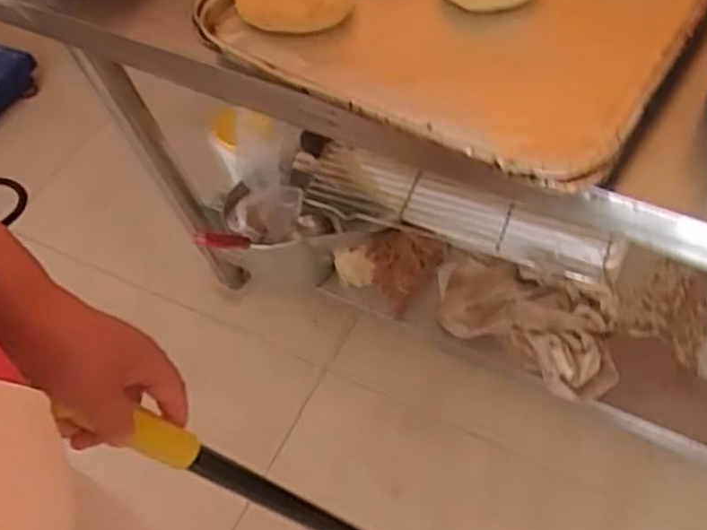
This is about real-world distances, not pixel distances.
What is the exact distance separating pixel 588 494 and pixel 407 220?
0.53 m

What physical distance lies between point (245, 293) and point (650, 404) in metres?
0.85

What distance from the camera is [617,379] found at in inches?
41.40

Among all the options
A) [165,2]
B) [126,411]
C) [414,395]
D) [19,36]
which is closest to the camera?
[126,411]

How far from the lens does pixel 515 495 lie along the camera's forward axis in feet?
3.86

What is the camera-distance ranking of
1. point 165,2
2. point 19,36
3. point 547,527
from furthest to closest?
point 19,36
point 547,527
point 165,2

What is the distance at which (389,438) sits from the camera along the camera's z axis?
1299 mm

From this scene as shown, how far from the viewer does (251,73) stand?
0.65 metres

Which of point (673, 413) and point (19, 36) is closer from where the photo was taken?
point (673, 413)

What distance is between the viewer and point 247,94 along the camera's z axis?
70.3 cm

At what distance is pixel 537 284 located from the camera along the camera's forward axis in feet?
3.57

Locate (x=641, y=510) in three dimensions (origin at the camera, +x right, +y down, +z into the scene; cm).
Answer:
(44.8, 38.0, 111.9)

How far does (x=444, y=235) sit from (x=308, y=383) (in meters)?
0.38

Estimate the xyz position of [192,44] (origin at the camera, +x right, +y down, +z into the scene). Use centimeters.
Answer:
(-15.1, -21.1, 69.5)

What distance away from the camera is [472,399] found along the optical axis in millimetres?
1254

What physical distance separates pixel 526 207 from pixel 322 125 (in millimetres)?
314

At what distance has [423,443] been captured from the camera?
4.181 feet

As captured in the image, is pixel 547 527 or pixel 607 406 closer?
pixel 607 406

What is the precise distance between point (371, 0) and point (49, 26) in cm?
35.1

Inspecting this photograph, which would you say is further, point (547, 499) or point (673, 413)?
point (547, 499)

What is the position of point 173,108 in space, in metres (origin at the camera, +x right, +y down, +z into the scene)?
(-0.400, -0.359, 1.683)

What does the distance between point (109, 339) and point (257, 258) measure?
2.745 ft

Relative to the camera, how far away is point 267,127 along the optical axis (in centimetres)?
116.6
